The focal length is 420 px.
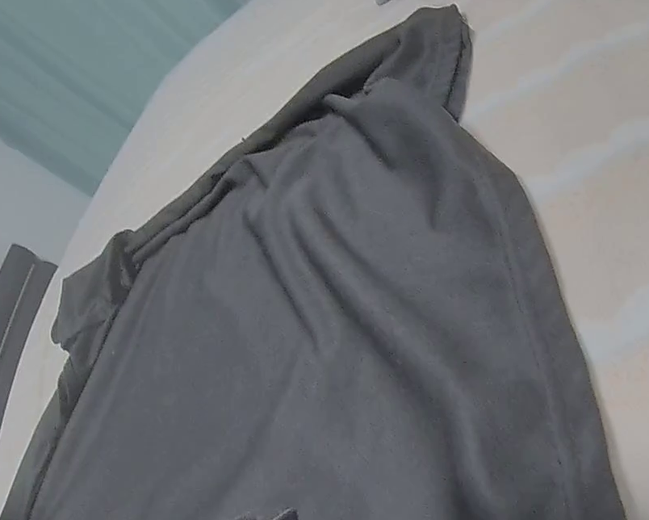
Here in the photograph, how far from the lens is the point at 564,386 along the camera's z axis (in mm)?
111

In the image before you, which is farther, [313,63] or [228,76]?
[228,76]

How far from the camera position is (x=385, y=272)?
192 millimetres

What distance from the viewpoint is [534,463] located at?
10.6cm

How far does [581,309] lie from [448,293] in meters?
0.054

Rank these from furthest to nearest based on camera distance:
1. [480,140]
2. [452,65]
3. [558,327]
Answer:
1. [452,65]
2. [480,140]
3. [558,327]

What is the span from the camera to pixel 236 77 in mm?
647

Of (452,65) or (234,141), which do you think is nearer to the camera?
(452,65)

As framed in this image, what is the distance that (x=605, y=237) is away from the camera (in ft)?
0.427

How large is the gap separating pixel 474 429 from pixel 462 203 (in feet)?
0.321

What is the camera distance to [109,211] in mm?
828

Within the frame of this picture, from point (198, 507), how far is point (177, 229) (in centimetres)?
28.3

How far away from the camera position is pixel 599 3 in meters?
0.201

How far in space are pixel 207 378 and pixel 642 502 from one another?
0.797 ft

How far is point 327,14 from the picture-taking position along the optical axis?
1.757 feet

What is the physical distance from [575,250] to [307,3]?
0.675 meters

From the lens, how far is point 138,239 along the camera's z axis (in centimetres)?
48.1

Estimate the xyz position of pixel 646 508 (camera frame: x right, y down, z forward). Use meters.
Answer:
(0.084, 0.069, 0.079)

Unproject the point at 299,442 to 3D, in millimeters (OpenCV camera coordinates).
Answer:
(-14, 79, 181)

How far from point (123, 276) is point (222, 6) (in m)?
1.532

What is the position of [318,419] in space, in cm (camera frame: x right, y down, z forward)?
(-0.5, 6.8, 17.9)

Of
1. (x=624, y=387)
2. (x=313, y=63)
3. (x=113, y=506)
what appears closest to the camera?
(x=624, y=387)

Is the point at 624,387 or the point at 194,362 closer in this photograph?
the point at 624,387
